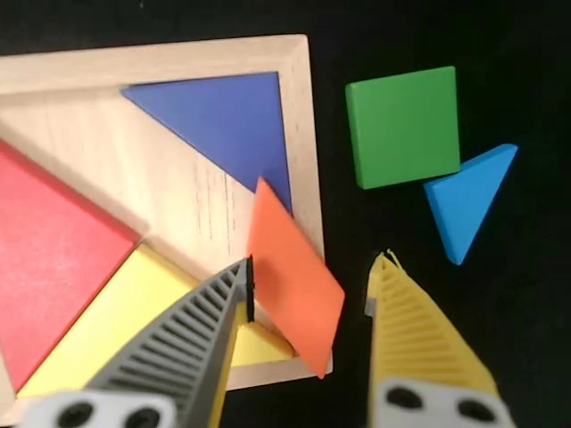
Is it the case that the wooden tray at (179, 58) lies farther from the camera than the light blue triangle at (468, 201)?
no
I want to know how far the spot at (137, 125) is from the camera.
about 0.135 meters
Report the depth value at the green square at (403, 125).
about 0.137 meters
